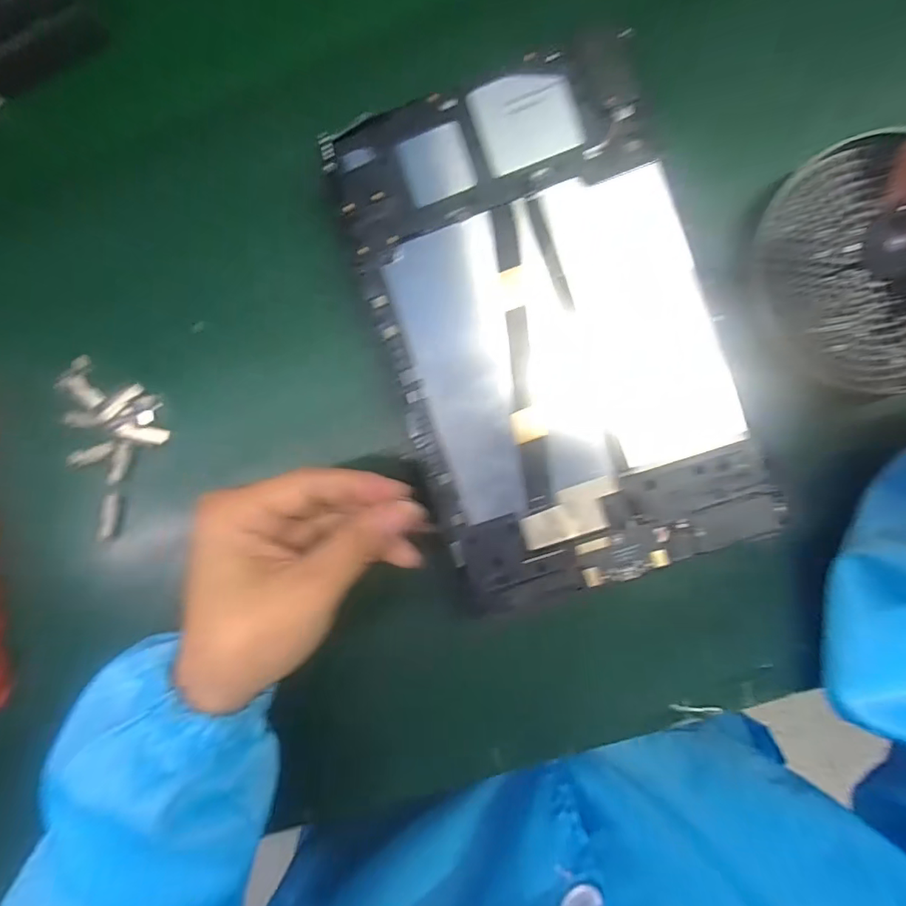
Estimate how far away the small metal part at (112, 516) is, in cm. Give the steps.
Endpoints: (114, 491), (107, 541)
Physical span ≈ 2.8 cm
Span in pixels = √((114 - 107)² + (541 - 491)²) = 50 px
Focal length ≈ 520 px
Distance = focal length × physical span / span in pixels = 520 × 2.8 / 50 = 29.1 cm
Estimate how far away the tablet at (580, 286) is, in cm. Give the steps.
Endpoints: (464, 91), (634, 580)
Physical span ≈ 23.9 cm
Span in pixels = √((634 - 464)² + (580 - 91)²) = 518 px
Distance = focal length × physical span / span in pixels = 520 × 23.9 / 518 = 24.0 cm
